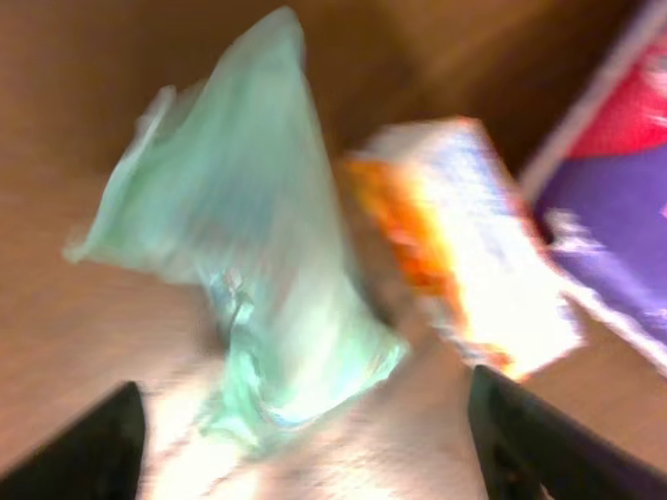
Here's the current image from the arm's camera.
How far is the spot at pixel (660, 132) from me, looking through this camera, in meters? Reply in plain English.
Along the camera's viewing axis, the spot at pixel (660, 132) is 0.125 m out.

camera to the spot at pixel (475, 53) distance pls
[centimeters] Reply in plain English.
Relative to the camera, the spot at pixel (475, 53) sits at a depth of 16.4 cm.

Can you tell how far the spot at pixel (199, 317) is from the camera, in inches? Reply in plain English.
Along the camera's viewing axis, the spot at pixel (199, 317) is 6.3 in out.

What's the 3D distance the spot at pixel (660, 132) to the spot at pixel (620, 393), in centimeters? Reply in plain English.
The real-world distance between the spot at pixel (660, 132) and the spot at pixel (620, 393) is approximately 13.1 cm.

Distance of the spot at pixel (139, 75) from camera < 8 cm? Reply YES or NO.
NO

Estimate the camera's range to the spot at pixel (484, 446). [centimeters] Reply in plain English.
Seen from the camera, the spot at pixel (484, 446) lies at a depth of 7.6 cm.

